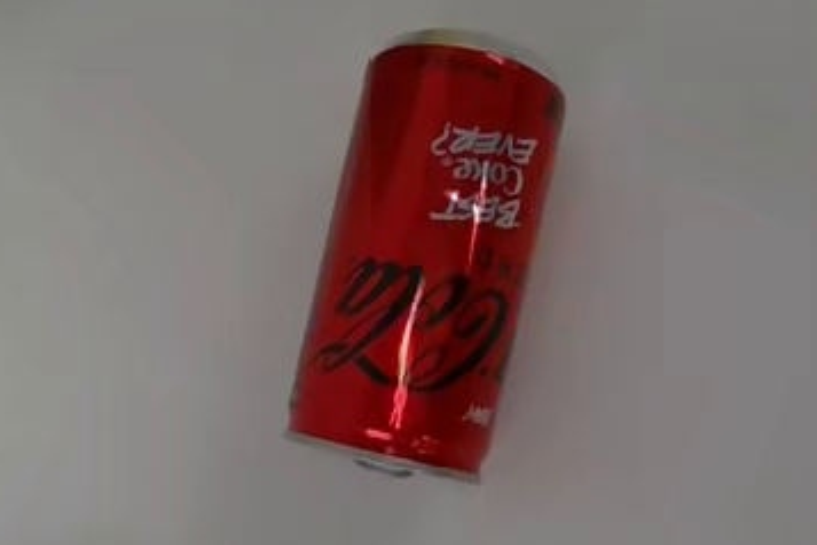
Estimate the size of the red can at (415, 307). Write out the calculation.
Actual span: about 10.3 cm
Endpoints: (379, 466), (478, 38)
Span in pixels = sqrt((478 - 379)^2 + (466 - 38)^2) = 439 px
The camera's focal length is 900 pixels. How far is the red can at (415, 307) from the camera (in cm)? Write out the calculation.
Distance = focal length * actual span / span in pixels = 900 * 10.3 / 439 = 21.1 cm
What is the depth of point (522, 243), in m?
0.218
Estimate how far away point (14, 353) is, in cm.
31.2
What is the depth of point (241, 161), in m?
0.287
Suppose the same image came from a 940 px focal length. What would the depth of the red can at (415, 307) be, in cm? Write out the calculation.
Distance = focal length * actual span / span in pixels = 940 * 10.3 / 439 = 22.1 cm
